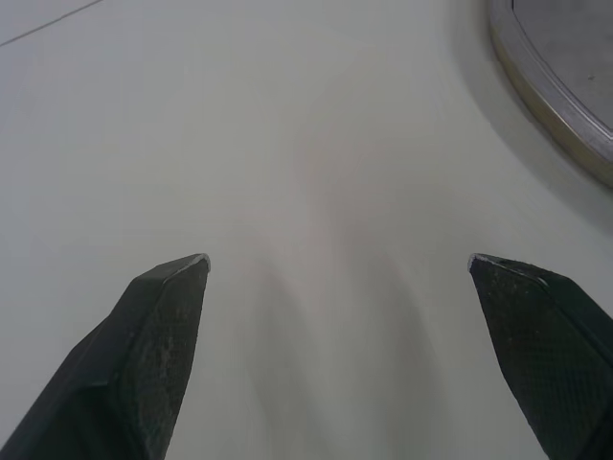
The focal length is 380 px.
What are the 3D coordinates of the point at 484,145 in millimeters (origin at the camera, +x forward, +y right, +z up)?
(153, 70, 34)

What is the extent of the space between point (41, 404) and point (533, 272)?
90mm

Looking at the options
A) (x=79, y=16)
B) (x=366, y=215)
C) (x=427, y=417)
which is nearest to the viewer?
(x=427, y=417)

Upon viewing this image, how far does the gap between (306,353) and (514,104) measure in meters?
0.132

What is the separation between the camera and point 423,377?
12.6cm

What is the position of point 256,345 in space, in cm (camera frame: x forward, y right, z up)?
(13.8, -2.1, -4.3)

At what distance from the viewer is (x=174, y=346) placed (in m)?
0.074

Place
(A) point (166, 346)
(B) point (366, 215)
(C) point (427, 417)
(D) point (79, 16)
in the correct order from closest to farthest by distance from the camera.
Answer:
(A) point (166, 346) → (C) point (427, 417) → (B) point (366, 215) → (D) point (79, 16)

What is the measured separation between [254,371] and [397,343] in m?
0.052

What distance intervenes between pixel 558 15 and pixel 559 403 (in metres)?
0.174

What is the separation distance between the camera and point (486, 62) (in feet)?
0.545

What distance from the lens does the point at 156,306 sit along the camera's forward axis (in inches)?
2.63

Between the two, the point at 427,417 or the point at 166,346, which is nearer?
the point at 166,346

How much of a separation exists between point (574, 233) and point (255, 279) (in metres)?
0.119

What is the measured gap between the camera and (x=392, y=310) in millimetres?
135

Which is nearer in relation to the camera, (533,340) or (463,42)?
(533,340)

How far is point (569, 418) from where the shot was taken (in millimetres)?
64

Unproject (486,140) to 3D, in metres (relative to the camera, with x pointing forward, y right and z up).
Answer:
(0.154, 0.071, 0.036)

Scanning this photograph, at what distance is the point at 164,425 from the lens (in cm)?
6.7

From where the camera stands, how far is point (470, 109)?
160 mm

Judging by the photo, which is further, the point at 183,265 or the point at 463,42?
the point at 463,42

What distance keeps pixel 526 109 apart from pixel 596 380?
0.426ft

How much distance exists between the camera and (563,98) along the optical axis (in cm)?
13.3
